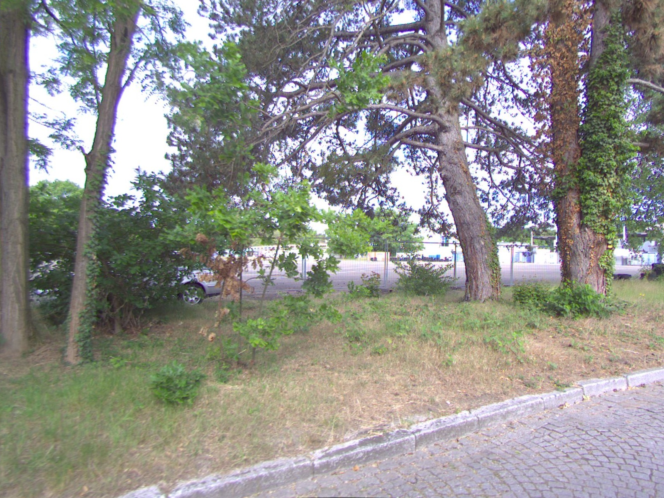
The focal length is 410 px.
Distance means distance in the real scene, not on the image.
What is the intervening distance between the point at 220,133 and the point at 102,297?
4.10 m

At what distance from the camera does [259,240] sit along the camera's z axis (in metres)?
4.08

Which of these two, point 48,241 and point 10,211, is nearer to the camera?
point 10,211

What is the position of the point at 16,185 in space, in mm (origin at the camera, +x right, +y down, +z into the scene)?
(-3565, -688, 4740)

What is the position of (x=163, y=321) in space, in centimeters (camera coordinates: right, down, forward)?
(-305, 125, 750)

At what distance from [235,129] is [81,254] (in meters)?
2.62

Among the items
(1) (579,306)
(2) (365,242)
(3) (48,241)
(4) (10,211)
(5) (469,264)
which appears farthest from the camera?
(5) (469,264)

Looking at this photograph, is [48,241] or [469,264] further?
[469,264]

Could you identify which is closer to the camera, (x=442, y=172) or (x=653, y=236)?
(x=442, y=172)

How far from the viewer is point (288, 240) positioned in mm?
4137

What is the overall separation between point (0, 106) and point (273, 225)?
11.6ft

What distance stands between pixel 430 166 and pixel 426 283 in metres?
3.92

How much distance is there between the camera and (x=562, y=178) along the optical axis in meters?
8.51

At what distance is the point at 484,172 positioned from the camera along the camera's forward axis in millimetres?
13675

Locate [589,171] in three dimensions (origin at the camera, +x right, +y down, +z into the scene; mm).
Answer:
(5176, -1503, 8065)

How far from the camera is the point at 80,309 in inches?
190

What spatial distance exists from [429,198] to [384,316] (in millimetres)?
8801

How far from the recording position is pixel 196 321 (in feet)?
25.0

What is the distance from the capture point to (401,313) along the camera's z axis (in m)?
7.59

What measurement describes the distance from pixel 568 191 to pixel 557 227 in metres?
0.74

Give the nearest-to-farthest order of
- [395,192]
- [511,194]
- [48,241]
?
[48,241] < [511,194] < [395,192]

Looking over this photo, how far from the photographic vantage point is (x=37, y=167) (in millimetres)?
7345

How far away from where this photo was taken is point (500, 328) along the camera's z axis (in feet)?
20.4
